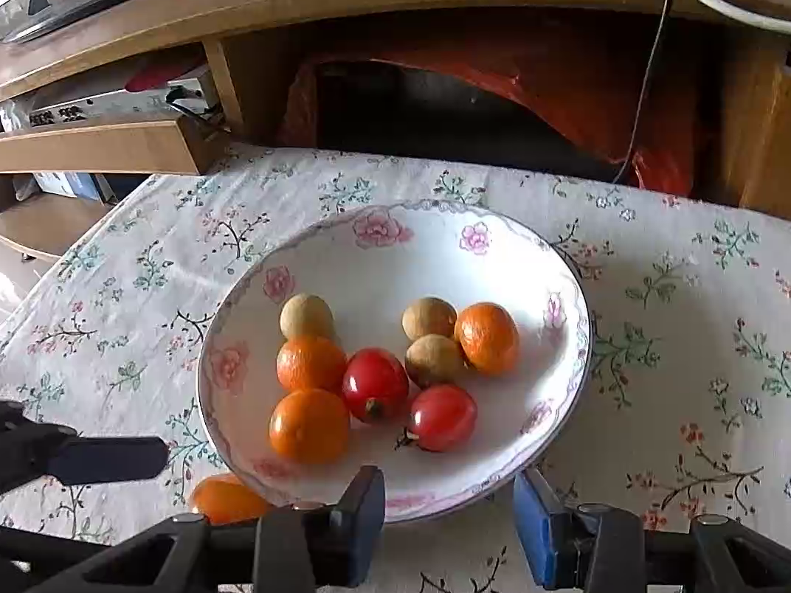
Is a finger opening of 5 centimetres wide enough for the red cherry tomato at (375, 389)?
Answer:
yes
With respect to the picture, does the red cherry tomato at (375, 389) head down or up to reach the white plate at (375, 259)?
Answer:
up
